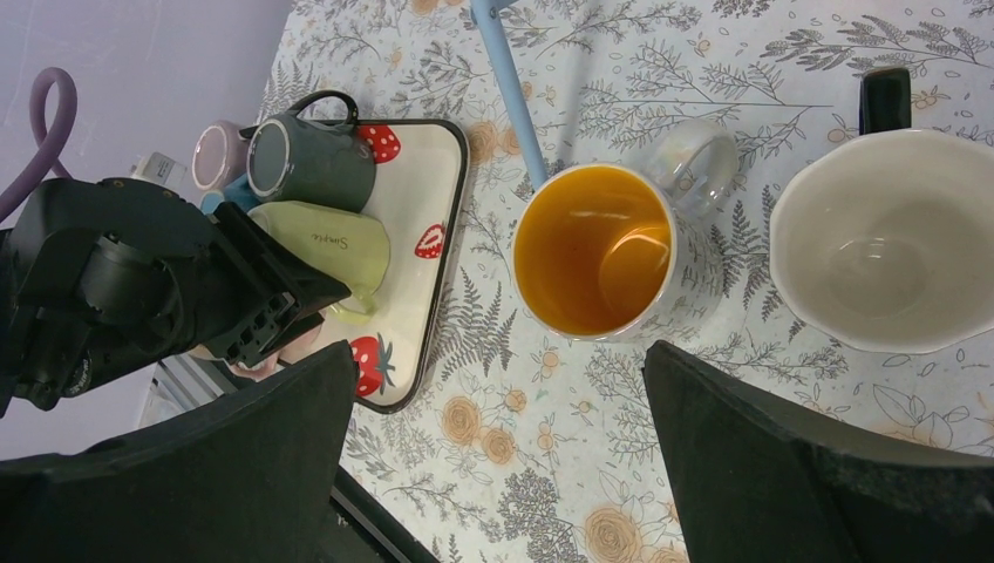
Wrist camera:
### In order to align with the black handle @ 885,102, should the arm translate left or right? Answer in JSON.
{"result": "right"}

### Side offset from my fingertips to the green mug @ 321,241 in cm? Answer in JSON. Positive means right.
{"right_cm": -15.4}

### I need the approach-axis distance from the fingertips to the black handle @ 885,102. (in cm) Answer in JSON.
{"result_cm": 10.3}

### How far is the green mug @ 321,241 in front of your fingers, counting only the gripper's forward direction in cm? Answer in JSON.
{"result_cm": 22.6}

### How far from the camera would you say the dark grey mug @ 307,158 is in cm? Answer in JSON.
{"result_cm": 44.8}

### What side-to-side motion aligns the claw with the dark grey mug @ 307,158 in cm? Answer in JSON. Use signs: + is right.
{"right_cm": -17.2}

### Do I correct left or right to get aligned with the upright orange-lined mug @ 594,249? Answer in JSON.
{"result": "right"}

